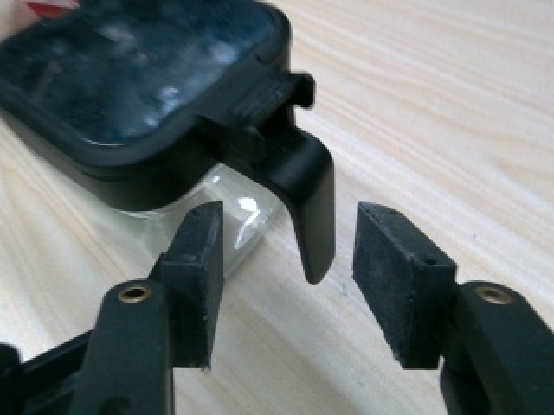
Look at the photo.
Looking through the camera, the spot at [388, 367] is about 13.8 cm away.
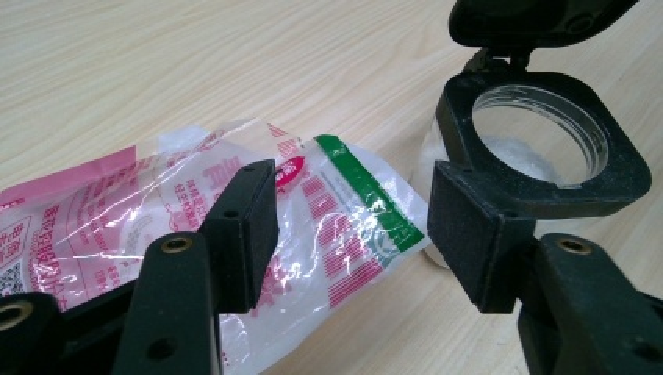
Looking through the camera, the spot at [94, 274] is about 15.6 cm away.
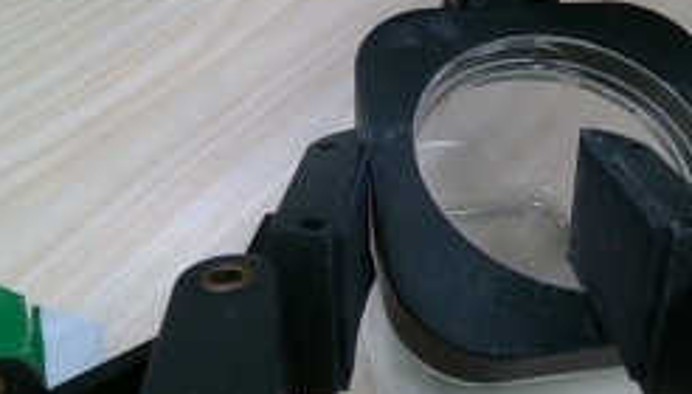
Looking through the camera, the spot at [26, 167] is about 20.6 cm away.
